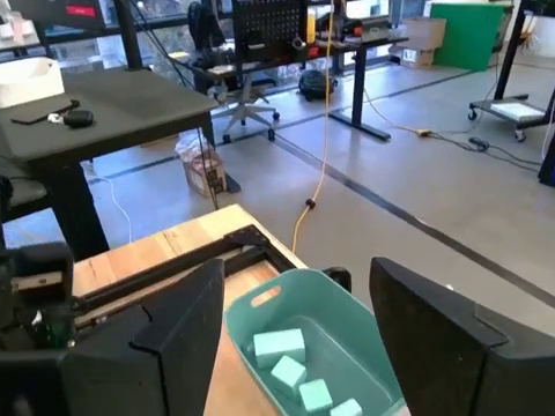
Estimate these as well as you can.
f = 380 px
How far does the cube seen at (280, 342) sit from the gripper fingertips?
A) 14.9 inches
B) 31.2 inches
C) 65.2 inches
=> A
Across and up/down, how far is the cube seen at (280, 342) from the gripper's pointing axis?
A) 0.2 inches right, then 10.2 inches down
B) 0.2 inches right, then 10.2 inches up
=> A
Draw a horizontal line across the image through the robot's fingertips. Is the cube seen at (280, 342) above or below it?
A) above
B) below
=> B
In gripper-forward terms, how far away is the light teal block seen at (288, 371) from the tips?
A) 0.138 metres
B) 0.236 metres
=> B
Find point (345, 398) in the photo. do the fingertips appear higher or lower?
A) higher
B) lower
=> A
